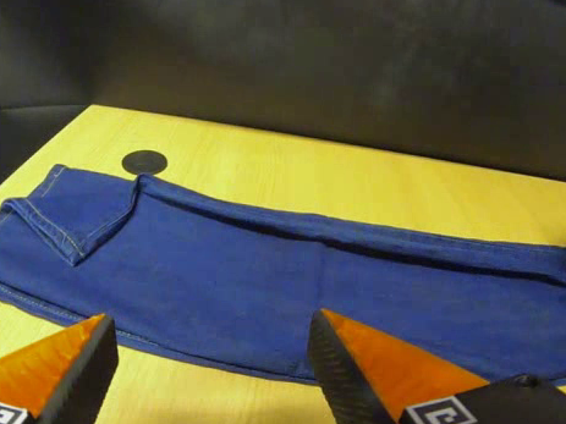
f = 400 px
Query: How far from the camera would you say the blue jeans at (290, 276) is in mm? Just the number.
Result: 338
